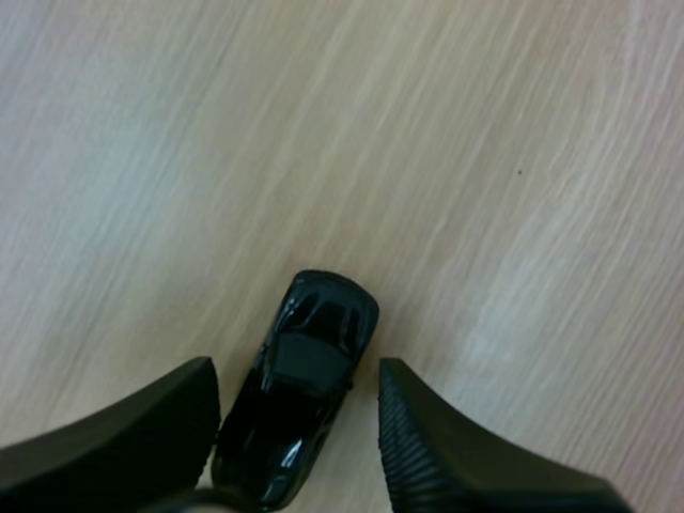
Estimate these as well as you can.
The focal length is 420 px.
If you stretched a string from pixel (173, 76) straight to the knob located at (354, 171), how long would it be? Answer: I can't see the knob here.
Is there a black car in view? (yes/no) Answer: yes
